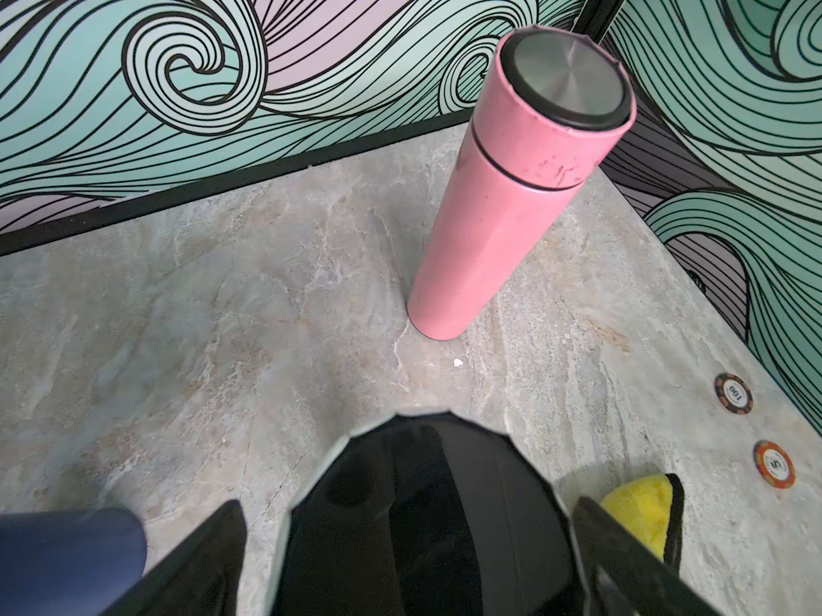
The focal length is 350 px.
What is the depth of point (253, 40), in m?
0.302
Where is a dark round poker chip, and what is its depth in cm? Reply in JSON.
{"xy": [734, 394], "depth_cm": 36.0}
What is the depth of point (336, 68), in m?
0.357
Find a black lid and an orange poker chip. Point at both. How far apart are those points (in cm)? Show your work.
Black lid: pixel (559, 71), depth ≈ 13.9 cm
Orange poker chip: pixel (775, 467), depth ≈ 33.7 cm
Difference across the image ≈ 37.8 cm
Depth difference = 33.7 − 13.9 = 19.8 cm
Total distance = √(difference across the image² + depth difference²) = √(37.8² + 19.8²) = 42.7 cm
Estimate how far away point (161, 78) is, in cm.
29.0
